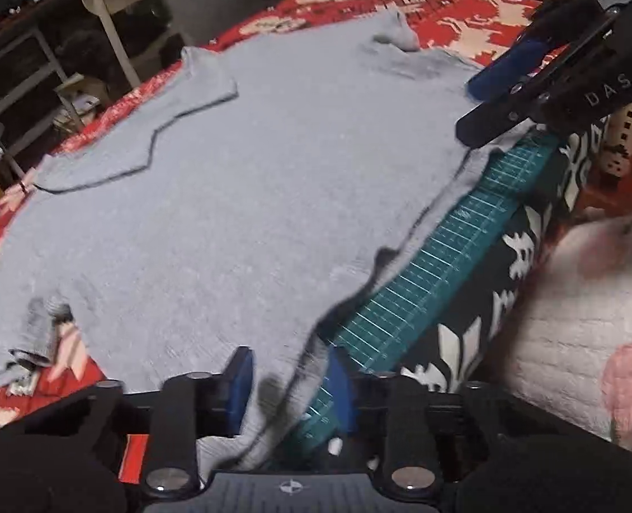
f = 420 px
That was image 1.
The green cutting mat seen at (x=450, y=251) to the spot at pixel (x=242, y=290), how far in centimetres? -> 11.6 cm
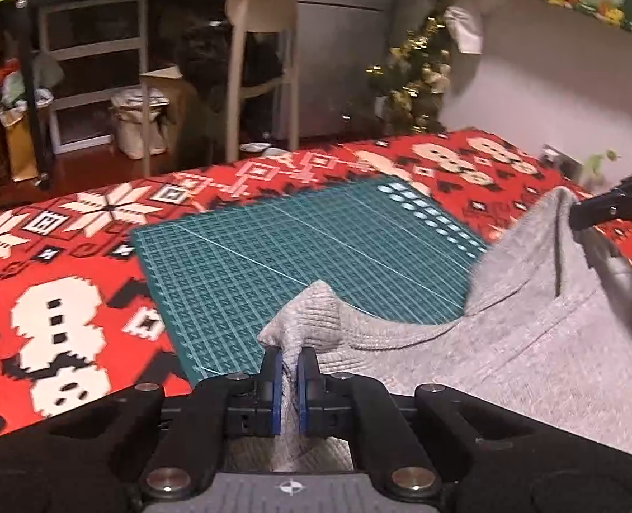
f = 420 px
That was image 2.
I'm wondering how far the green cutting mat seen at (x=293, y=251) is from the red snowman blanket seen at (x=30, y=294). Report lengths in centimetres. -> 21.2 cm
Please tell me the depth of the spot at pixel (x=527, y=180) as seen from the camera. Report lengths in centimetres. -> 53.5 cm
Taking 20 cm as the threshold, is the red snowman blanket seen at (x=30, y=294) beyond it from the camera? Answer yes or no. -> yes
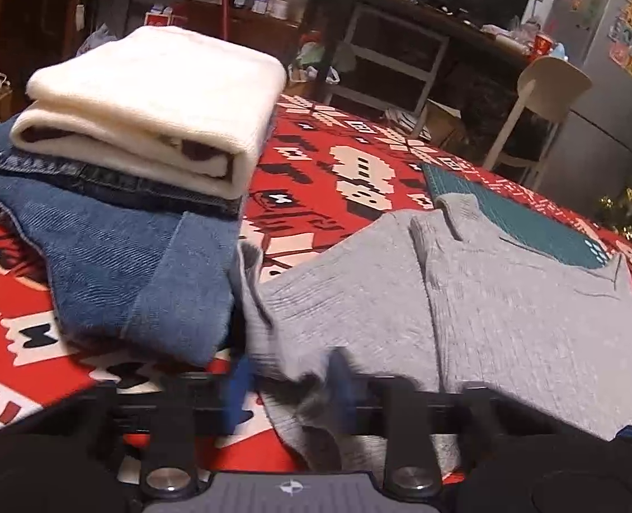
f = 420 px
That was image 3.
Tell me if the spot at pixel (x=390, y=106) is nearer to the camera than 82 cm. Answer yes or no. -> no
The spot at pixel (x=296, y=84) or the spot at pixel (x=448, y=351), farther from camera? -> the spot at pixel (x=296, y=84)
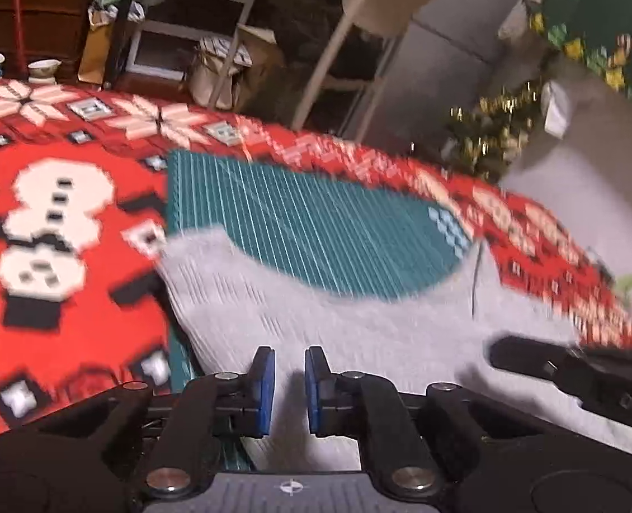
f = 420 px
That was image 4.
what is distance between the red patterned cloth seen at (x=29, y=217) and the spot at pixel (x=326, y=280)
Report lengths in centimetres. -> 19.3 cm
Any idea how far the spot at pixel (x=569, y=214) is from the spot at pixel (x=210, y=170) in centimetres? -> 142.6 cm
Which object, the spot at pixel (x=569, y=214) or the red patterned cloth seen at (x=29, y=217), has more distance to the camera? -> the spot at pixel (x=569, y=214)
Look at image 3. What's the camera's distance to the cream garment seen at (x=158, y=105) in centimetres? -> 19.4 cm
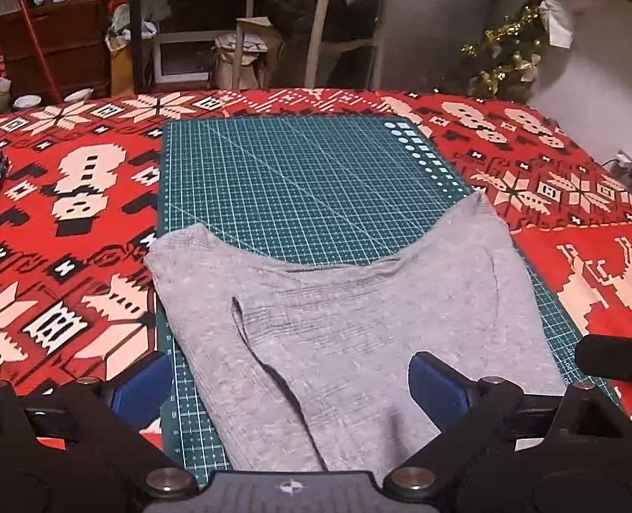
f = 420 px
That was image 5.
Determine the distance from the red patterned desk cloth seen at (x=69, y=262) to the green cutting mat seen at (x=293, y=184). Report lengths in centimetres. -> 20.1 cm
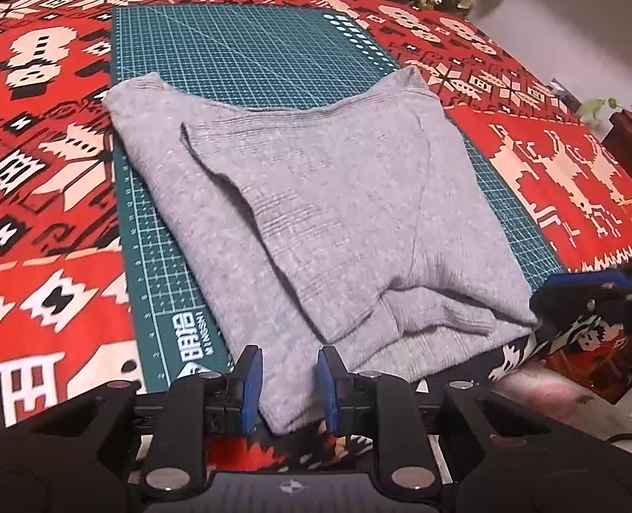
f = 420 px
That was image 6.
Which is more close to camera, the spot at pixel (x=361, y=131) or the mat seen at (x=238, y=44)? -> the spot at pixel (x=361, y=131)
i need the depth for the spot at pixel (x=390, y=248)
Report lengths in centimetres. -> 21.3 cm
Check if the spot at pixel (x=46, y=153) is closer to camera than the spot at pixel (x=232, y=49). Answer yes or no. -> yes
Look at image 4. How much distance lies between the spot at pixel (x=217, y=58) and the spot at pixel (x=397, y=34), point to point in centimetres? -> 75.1 cm
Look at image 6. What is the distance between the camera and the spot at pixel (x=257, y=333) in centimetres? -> 18.0 cm
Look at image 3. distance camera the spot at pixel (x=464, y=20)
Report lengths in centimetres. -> 170.8 cm
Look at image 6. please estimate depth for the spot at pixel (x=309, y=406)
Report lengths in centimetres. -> 17.0 cm
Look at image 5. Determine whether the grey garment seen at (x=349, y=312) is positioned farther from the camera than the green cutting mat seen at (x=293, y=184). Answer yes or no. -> no
